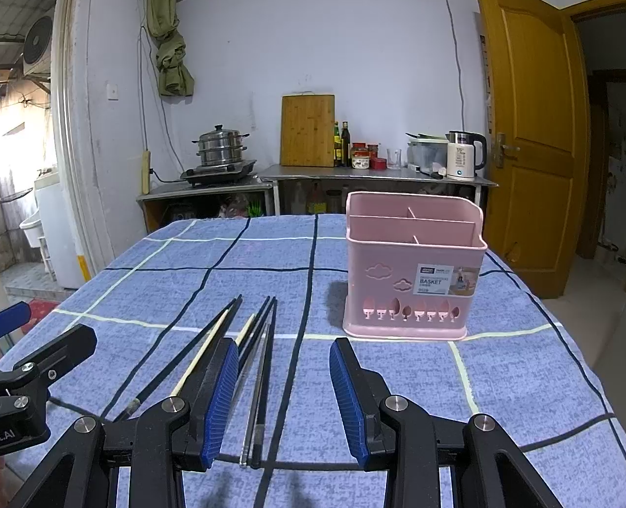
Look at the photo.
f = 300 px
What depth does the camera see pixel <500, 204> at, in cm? around 140.0 cm
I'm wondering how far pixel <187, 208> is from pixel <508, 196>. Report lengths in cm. around 177.6 cm
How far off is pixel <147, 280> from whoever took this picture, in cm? around 44.5 cm
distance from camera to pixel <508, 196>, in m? around 1.380 m
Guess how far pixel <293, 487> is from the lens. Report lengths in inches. around 6.3 in
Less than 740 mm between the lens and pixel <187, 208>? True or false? false
